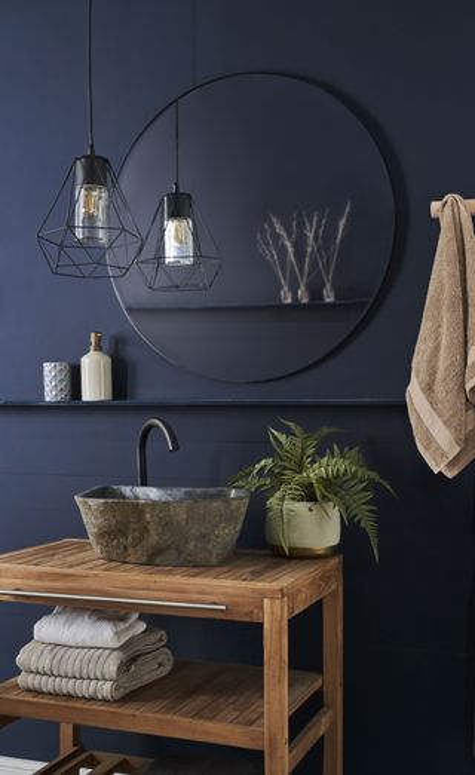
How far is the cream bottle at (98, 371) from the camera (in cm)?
293.2
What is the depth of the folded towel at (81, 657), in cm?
244.9
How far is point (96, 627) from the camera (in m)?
2.47
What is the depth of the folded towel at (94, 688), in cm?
244.1
